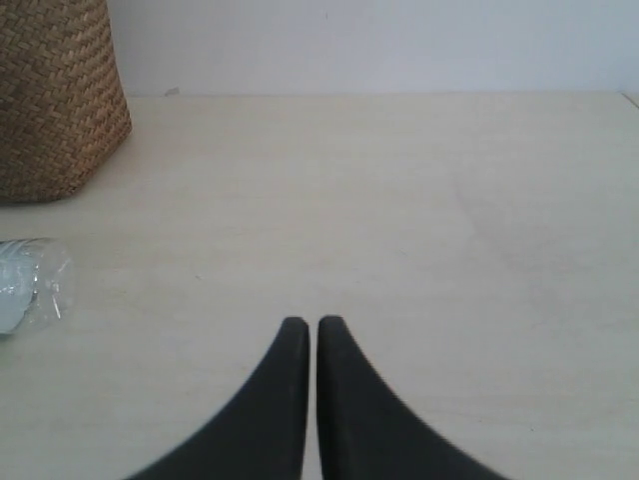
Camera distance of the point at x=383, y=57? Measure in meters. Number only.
0.66
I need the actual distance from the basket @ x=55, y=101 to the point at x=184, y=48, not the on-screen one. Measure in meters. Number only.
0.25
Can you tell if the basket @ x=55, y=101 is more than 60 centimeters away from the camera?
no
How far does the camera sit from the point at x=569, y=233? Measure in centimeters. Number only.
43
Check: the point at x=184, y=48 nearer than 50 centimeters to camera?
no
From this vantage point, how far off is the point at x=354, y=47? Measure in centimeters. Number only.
65
